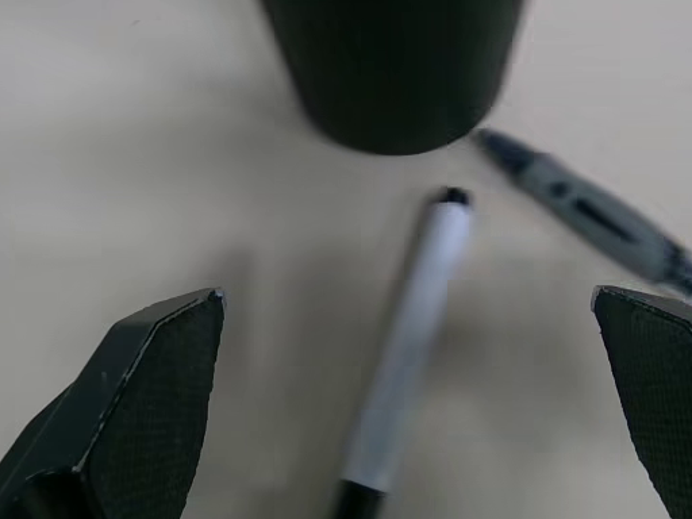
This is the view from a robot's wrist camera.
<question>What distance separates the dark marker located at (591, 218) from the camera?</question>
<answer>~130 mm</answer>
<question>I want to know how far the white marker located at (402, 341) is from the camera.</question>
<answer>~126 mm</answer>
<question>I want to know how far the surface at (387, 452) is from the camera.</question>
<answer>~114 mm</answer>
